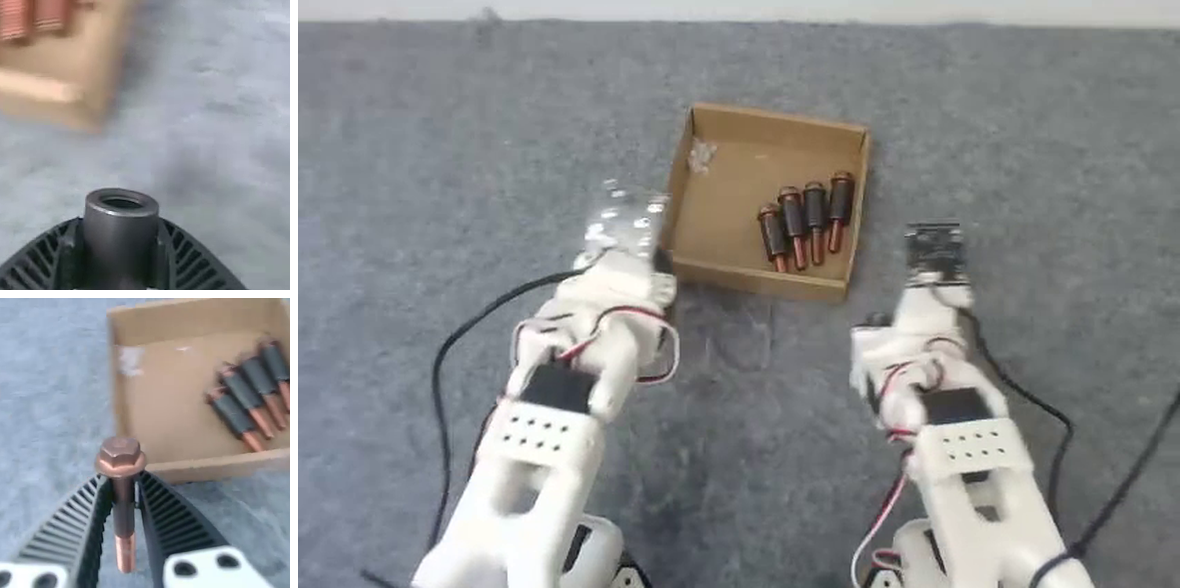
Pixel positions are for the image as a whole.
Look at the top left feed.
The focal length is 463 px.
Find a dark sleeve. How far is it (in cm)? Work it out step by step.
Pixel: (119, 220)
Edge pixels: (87, 263), (155, 268)
Size in the image = sqrt((155 - 87)^2 + (268 - 263)^2) = 68 px
Physical size: about 1.8 cm
Distance = focal length * physical size / size in the image = 463 * 1.8 / 68 = 12.3 cm
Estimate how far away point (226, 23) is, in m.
0.17
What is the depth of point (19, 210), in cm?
16.8
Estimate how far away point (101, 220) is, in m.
0.12
